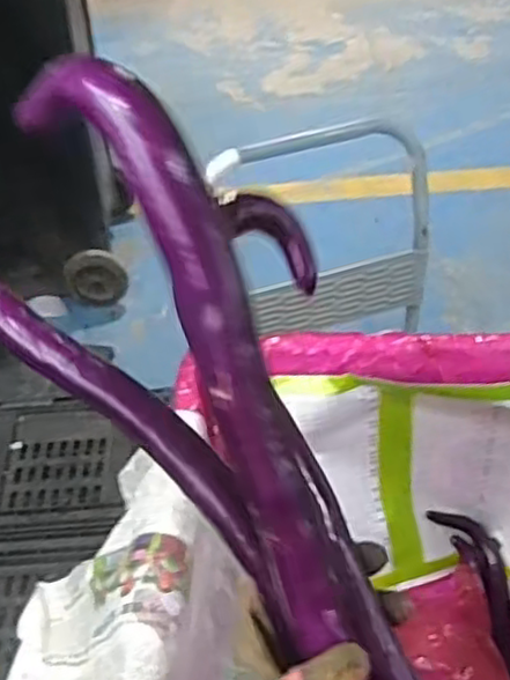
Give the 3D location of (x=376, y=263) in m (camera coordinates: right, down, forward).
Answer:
(0.235, -0.139, 1.554)

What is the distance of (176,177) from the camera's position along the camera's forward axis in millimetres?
305

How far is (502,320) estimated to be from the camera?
2.164 m

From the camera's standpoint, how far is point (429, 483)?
0.881 meters

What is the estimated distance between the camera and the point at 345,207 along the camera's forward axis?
2.538m

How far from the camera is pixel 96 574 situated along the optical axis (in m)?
0.640

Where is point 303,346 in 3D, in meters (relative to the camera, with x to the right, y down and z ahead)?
(0.048, 0.010, 0.781)

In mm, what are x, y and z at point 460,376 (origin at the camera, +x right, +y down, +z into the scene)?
(202, 40, 773)

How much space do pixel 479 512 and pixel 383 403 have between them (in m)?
0.205

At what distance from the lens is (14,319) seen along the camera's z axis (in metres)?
0.371

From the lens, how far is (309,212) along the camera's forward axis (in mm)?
2571

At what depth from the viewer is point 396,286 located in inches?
61.03

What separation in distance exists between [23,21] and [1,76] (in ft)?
0.478

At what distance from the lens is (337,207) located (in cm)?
255.5
